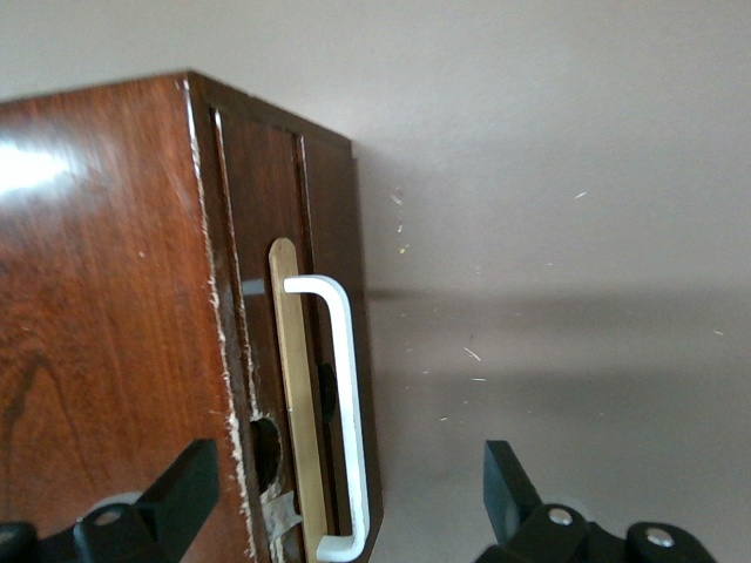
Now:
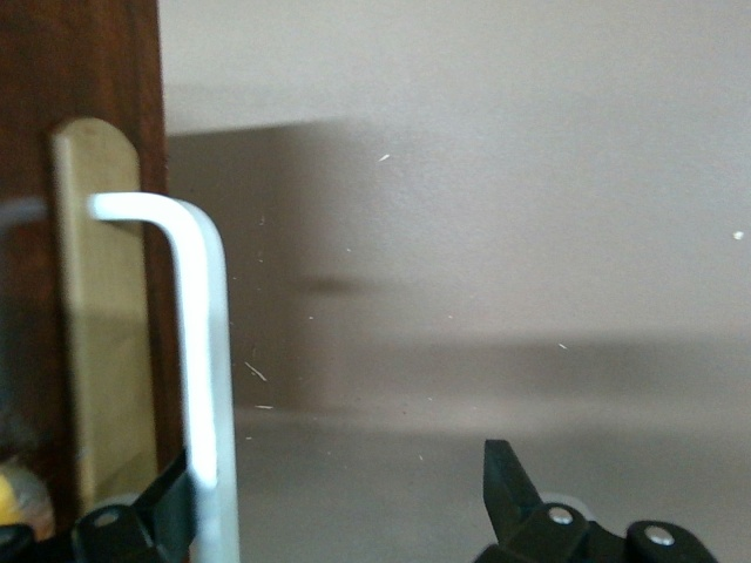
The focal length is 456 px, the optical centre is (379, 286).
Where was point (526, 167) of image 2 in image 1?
[696, 199]
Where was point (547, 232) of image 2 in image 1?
[710, 248]
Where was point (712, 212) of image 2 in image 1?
out of view
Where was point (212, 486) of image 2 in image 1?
moved
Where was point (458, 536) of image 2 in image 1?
[628, 468]
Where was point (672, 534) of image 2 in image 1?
on the gripper
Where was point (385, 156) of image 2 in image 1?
[581, 192]
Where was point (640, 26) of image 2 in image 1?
out of view
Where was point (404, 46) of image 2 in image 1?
[599, 107]
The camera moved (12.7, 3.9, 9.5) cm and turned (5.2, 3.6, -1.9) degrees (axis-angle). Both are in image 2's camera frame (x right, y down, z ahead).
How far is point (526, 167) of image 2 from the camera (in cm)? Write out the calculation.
Match in image 1: (696, 199)
Lens distortion: small
With the camera's turn undone = (696, 199) rotated by (-5.2, -3.6, 1.9) degrees = (654, 253)
Disparity in x = 654 - 526 = 128 px
Pixels from centre = 654 - 379 = 275 px
Depth = (focal length * move right - pixels from centre * move ahead) / disparity = (456 * 12.7 - 275 * 9.5) / 128 = (5791.2 - 2612.5) / 128 = 3178.7 / 128 = 24.8 cm
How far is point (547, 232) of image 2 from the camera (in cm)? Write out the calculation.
Match in image 1: (710, 248)
Lens distortion: small
With the camera's turn undone = (710, 248) rotated by (-5.2, -3.6, 1.9) degrees = (668, 300)
Disparity in x = 668 - 547 = 121 px
Pixels from centre = 668 - 379 = 289 px
Depth = (focal length * move right - pixels from centre * move ahead) / disparity = (456 * 12.7 - 289 * 9.5) / 121 = (5791.2 - 2745.5) / 121 = 3045.7 / 121 = 25.2 cm
